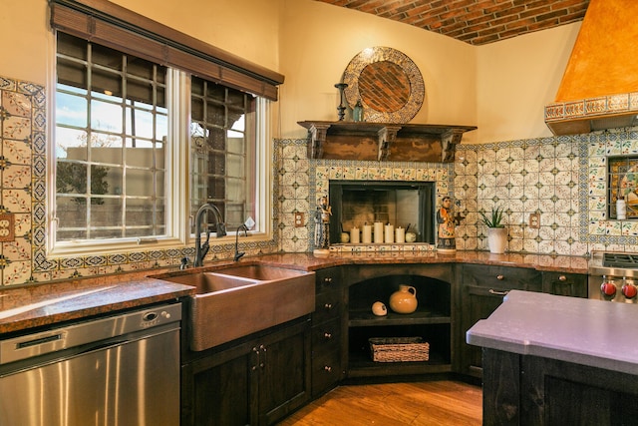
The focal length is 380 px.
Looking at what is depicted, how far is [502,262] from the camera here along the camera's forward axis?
270 centimetres

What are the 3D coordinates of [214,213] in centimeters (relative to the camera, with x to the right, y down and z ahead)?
(-62, 0, 229)

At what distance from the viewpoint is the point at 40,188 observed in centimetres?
187

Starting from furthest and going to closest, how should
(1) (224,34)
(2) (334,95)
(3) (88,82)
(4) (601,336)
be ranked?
(2) (334,95), (1) (224,34), (3) (88,82), (4) (601,336)

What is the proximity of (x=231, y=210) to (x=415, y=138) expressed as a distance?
5.45ft

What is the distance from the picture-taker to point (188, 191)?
256 centimetres

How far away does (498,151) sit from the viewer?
3.37m

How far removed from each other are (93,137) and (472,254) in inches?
109

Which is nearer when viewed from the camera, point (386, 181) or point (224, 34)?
point (224, 34)

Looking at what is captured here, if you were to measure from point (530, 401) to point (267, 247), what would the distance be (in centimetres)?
224

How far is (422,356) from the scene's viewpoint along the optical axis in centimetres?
290

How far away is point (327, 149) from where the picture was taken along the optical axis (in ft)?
10.4

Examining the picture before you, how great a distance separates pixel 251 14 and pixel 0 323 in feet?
8.53

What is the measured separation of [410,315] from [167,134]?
7.17 feet

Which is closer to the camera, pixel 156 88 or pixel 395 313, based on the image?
pixel 156 88

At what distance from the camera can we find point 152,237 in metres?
2.38

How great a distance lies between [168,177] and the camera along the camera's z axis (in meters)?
2.49

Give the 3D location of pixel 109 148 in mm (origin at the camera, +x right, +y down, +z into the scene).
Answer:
(-1222, -377, 2234)

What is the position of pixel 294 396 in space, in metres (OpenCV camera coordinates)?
(-0.15, 1.11, 2.32)

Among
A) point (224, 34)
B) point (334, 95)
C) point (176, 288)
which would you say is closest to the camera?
point (176, 288)

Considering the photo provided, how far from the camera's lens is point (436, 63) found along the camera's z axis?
3432 mm

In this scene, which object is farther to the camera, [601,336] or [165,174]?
[165,174]

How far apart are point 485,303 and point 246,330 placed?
1771mm
